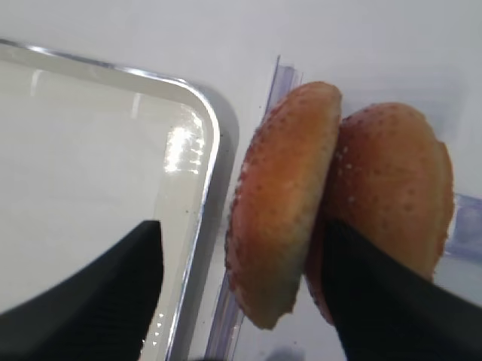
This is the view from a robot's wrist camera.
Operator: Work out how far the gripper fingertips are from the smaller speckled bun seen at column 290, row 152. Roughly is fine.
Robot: 4 cm
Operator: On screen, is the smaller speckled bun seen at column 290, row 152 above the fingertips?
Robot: yes
